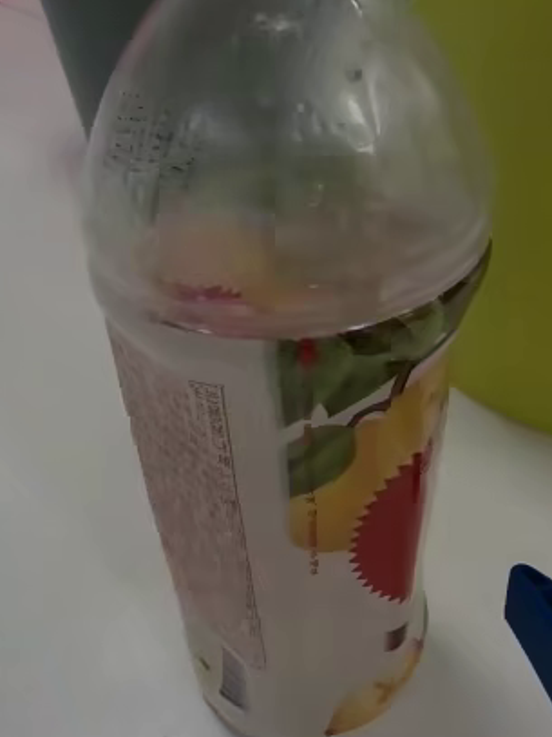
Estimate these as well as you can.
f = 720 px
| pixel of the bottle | 288,332 |
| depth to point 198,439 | 4.6 inches |
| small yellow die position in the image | No small yellow die in this image |
